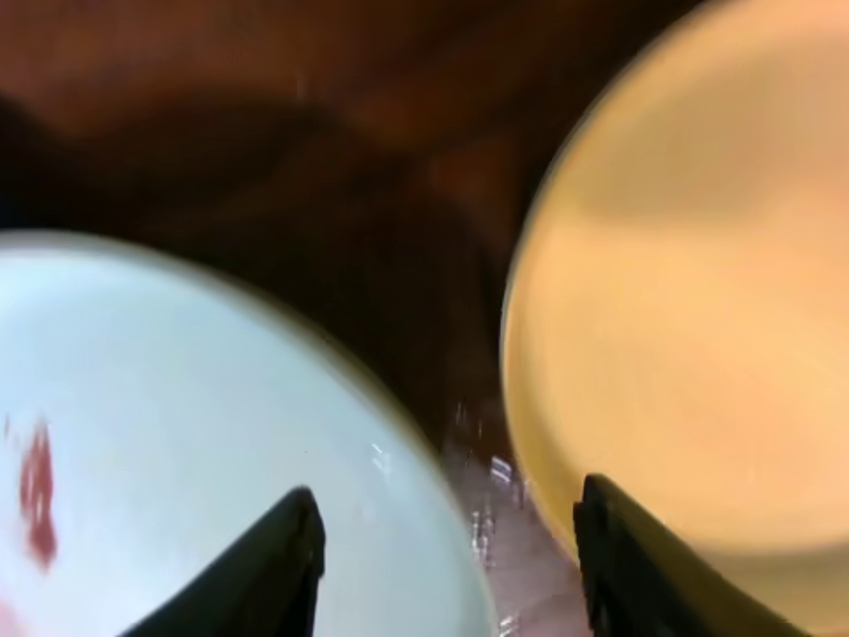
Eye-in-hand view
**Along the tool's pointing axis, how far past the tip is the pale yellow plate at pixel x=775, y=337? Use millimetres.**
81 mm

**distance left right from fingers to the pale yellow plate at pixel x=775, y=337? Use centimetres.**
Right by 10.1 cm

